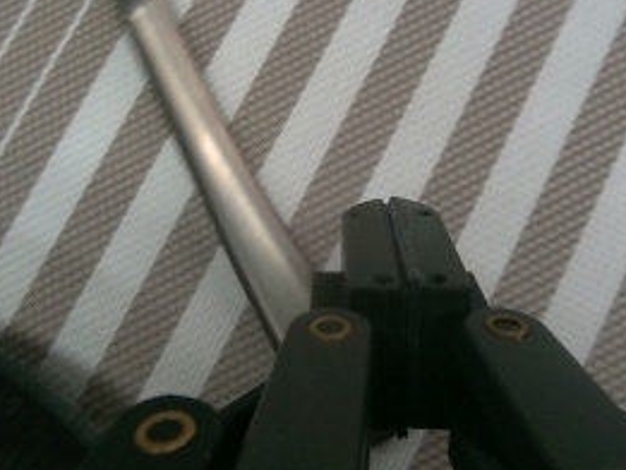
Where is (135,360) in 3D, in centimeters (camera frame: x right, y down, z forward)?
(-3.8, 2.7, 11.5)

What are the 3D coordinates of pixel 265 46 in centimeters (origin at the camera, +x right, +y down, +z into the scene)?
(-1.1, -4.3, 11.9)

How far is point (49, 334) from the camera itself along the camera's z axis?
11.8 cm

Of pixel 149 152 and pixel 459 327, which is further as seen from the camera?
pixel 149 152

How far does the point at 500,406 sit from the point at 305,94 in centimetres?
8.0

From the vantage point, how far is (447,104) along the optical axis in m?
0.114

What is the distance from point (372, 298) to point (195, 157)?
0.189ft

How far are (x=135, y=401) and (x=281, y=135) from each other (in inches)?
2.60

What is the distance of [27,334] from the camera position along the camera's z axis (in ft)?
0.388

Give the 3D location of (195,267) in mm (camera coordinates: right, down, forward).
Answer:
(-26, 7, 116)

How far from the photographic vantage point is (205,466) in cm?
5.3

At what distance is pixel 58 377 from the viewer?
0.384 ft

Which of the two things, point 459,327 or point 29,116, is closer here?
point 459,327

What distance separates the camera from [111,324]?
0.383 feet

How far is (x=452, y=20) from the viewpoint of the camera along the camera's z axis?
115 mm

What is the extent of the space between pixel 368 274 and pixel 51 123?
0.289ft

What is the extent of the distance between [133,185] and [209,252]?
2.4 cm

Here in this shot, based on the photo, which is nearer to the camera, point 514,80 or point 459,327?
point 459,327

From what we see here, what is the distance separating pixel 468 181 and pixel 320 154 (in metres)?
0.033

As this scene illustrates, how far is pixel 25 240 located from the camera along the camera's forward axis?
0.120m

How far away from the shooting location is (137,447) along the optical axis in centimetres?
5.6
